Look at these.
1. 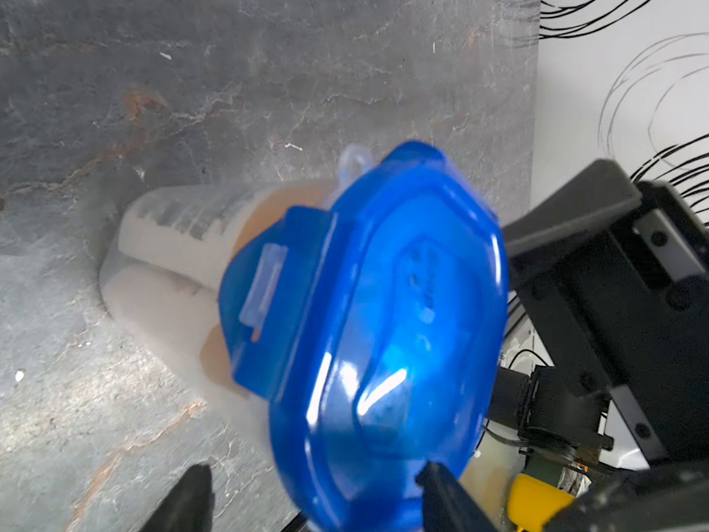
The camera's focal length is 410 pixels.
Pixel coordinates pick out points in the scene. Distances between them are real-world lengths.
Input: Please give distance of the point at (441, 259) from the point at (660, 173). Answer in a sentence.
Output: The straight-line distance between the point at (441, 259) and the point at (660, 173) is 0.684 m.
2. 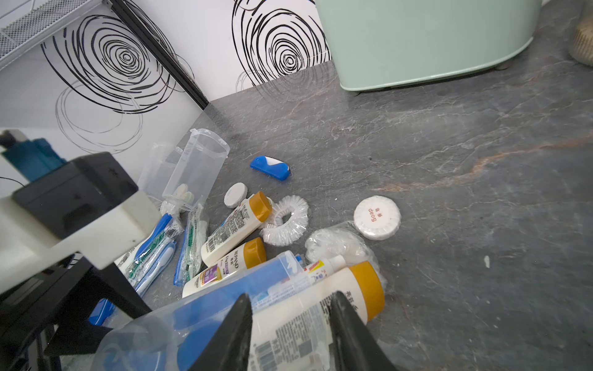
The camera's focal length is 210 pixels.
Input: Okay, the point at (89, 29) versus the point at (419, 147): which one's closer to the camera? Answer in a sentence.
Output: Of the point at (89, 29) and the point at (419, 147), the one in front from the camera's view is the point at (419, 147).
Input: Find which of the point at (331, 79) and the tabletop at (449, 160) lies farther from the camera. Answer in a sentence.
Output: Of the point at (331, 79) and the tabletop at (449, 160), the one with the larger depth is the point at (331, 79).
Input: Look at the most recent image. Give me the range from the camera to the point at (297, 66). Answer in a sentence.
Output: The distance from the camera to the point at (297, 66) is 0.571 m.
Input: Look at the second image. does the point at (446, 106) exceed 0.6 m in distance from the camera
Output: no
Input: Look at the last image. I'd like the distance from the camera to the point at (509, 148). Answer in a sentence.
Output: The point at (509, 148) sits 0.196 m from the camera.
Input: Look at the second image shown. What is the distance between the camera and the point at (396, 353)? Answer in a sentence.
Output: The image puts the point at (396, 353) at a depth of 0.157 m.
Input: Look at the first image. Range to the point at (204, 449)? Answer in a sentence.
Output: From where the picture was taken, the point at (204, 449) is about 0.229 m away.
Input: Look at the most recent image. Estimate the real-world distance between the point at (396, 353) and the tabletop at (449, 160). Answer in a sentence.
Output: The segment joining the point at (396, 353) and the tabletop at (449, 160) has a length of 0.178 m.
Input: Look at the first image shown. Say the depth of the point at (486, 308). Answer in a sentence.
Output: Measured from the camera, the point at (486, 308) is 0.120 m away.
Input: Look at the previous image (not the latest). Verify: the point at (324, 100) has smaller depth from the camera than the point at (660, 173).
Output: yes
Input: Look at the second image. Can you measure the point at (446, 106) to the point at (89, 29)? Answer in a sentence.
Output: The distance separating the point at (446, 106) and the point at (89, 29) is roughly 0.883 m.
